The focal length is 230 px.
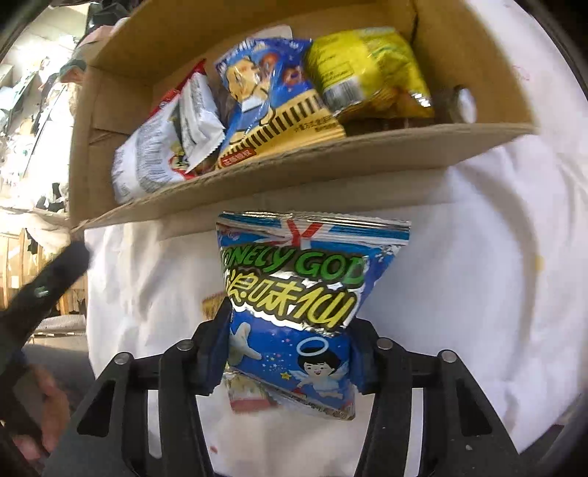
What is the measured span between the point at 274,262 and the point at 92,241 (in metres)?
0.388

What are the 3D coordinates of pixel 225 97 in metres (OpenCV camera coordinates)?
(-0.044, -0.109, 0.138)

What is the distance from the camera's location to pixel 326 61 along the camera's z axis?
9.4 cm

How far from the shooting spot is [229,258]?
107 mm

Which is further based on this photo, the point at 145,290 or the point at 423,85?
the point at 145,290

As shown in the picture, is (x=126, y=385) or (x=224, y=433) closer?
(x=126, y=385)

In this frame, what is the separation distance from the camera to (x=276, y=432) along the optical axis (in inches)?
4.96

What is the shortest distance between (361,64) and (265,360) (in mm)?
145

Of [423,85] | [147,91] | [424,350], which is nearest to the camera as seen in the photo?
[423,85]

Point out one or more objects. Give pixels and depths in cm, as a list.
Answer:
- blue Lonely God snack bag (308, 304): 8.2 cm

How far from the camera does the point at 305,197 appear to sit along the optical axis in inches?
5.56

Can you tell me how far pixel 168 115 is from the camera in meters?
0.142

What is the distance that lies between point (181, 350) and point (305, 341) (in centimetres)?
4.7

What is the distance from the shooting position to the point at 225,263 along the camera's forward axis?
4.23 inches

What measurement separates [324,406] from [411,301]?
0.238 feet

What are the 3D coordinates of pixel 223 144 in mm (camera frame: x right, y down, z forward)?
(-36, -58, 118)

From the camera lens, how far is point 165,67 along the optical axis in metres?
0.169

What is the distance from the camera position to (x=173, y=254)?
18.8 cm
